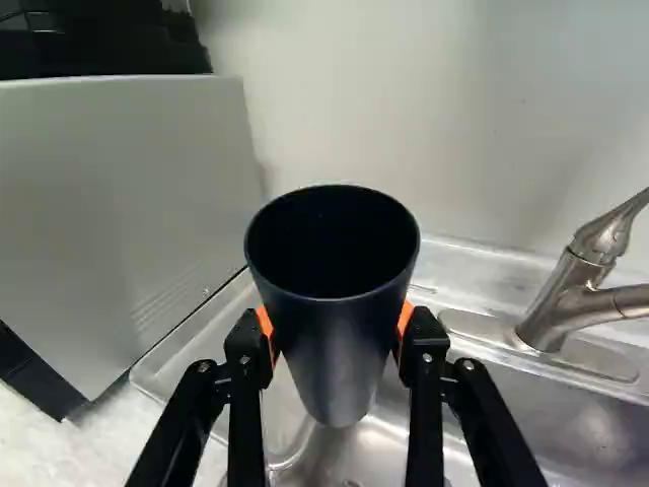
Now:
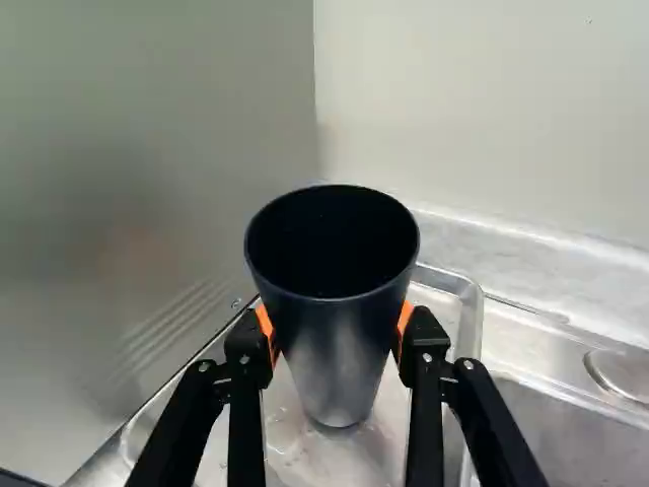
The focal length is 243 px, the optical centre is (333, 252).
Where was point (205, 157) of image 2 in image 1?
[177, 200]
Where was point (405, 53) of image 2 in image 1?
[311, 118]
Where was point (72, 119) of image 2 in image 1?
[107, 190]
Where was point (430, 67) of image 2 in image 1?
[328, 127]
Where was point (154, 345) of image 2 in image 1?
[149, 315]
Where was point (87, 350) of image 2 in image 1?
[112, 314]
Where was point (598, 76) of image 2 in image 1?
[422, 134]
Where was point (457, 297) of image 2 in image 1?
hidden
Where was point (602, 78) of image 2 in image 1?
[425, 135]
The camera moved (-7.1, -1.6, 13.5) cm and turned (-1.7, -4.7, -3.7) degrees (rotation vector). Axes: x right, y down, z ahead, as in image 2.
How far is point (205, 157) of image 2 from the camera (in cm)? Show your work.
Match in image 1: (177, 200)
Lens distortion: small
Without the rotation = (177, 200) rotated by (1.7, 4.7, 3.7) degrees = (206, 186)
Shift in y = 186 − 157 = 29 px
Pixels from centre = 186 − 252 = -66 px
Depth = (focal length × move down − pixels from centre × move ahead) ÷ shift = (243 × (-1.6) − (-66) × 13.5) ÷ 29 = (-388.8 − (-891)) ÷ 29 = 502.2 ÷ 29 = 17.3 cm
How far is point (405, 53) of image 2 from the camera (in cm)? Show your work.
Match in image 1: (311, 118)
Lens distortion: small
Without the rotation = (311, 118) rotated by (1.7, 4.7, 3.7) degrees = (340, 108)
Shift in x = 340 − 405 = -65 px
Pixels from centre = 340 − 333 = 7 px
Depth = (focal length × move right − pixels from centre × move ahead) ÷ shift = (243 × (-7.1) − 7 × 13.5) ÷ (-65) = (-1725.3 − 94.5) ÷ (-65) = -1819.8 ÷ (-65) = 28.0 cm
